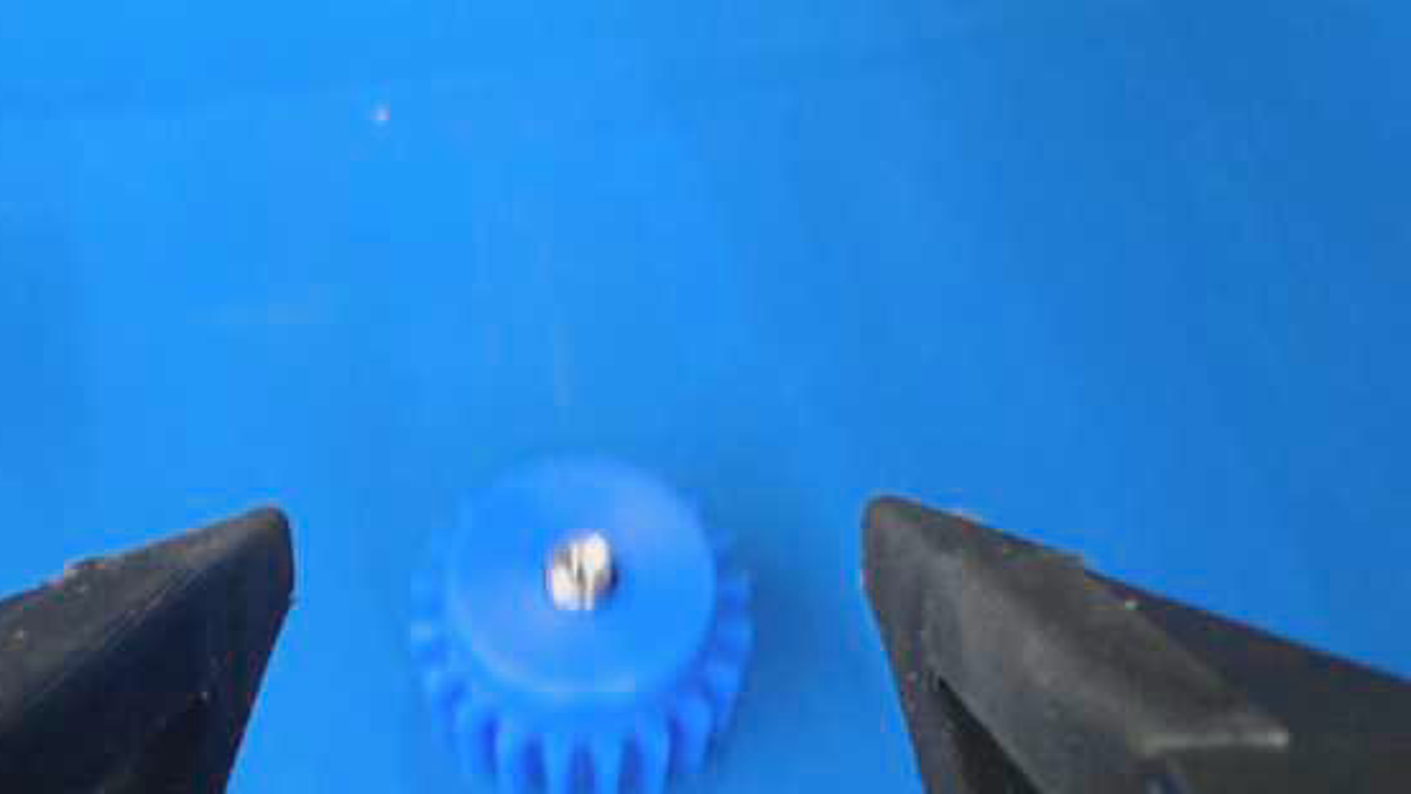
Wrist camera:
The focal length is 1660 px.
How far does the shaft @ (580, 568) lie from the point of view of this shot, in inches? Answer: 11.5 inches
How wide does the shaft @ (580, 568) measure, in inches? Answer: 0.5 inches
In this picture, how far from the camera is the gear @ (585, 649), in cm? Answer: 28.8 centimeters
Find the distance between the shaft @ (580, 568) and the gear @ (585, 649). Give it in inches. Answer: 0.6 inches
